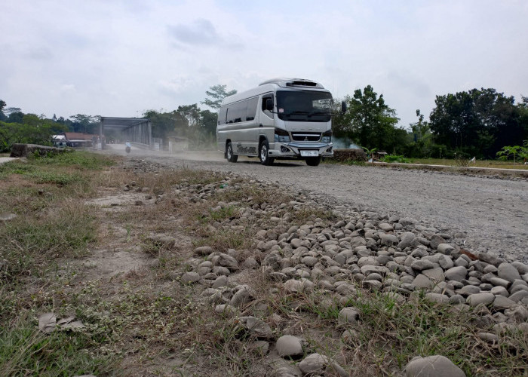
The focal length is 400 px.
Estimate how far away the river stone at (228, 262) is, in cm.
333.8
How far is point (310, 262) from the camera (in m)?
3.25
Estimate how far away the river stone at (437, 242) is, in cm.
337.3
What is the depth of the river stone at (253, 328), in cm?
218.9
